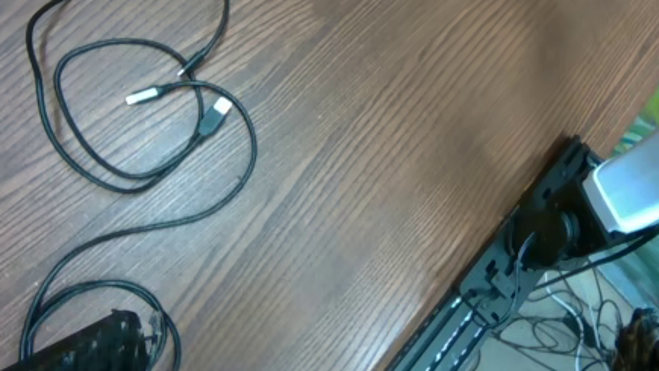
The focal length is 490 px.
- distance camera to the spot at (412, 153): 53.2 centimeters.
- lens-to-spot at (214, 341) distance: 46.6 centimeters.
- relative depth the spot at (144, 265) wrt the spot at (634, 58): -16.3 centimeters.
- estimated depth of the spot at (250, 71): 50.5 centimeters.
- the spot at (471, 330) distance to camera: 50.7 centimeters.
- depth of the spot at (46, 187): 45.3 centimeters.
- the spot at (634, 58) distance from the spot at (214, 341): 63.0 centimeters.
